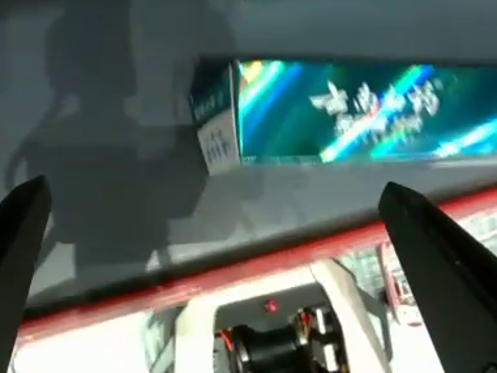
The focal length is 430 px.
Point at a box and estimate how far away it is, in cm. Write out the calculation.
Location: (283, 111)
Endpoints: (396, 62), (399, 160)
Apparent span = sqrt((399 - 396)^2 + (160 - 62)^2) = 98 px
True span ≈ 4.1 cm
Depth = focal length * true span / apparent span = 430 * 4.1 / 98 = 18.0 cm
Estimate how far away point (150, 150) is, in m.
0.206
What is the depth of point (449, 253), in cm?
9.6
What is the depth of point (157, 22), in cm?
20.2
